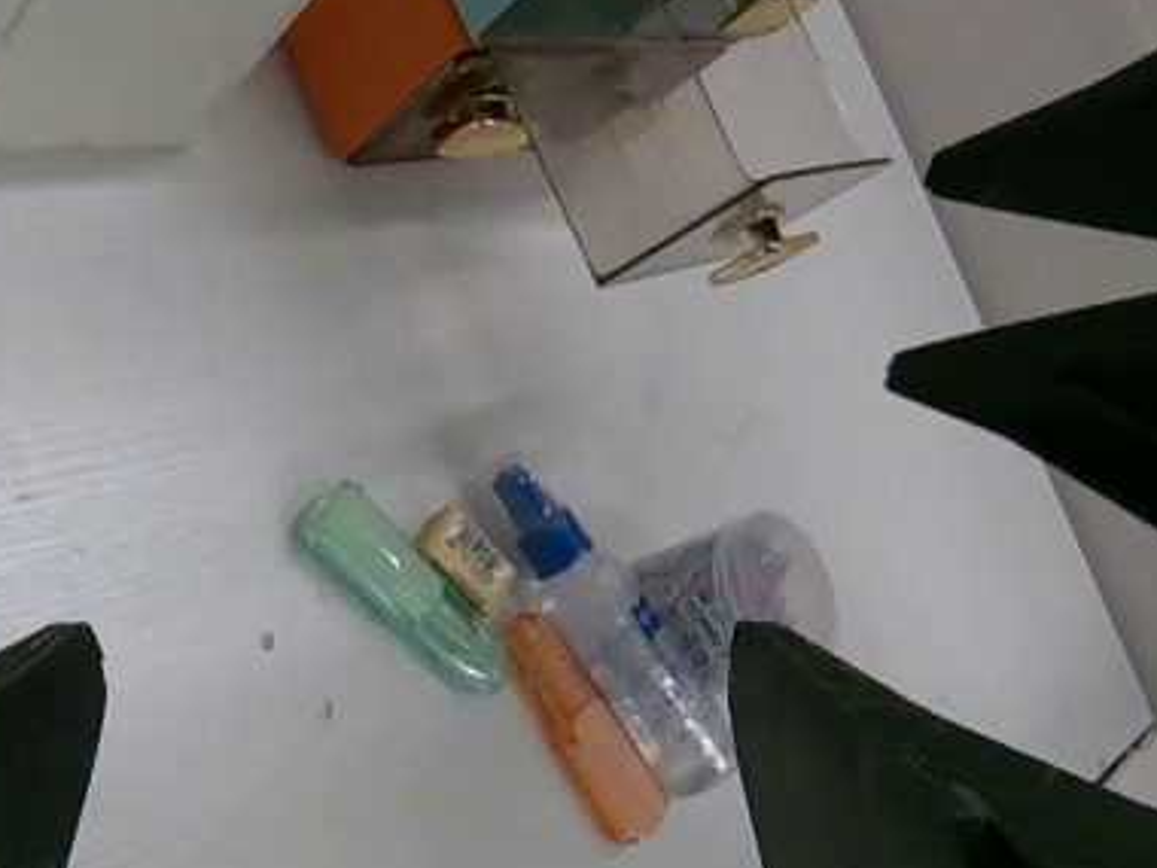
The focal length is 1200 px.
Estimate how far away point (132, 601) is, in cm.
32.1
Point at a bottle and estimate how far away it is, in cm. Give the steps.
Location: (589, 592)
Edge pixels: (508, 471), (717, 782)
Size in the image = √((717 - 508)² + (782 - 471)²) = 375 px
True size ≈ 13.4 cm
Distance = focal length · true size / size in the image = 1200 · 13.4 / 375 = 42.9 cm
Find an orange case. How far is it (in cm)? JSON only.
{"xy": [379, 28], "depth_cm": 38.7}
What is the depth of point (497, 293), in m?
0.456
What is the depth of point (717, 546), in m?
0.416
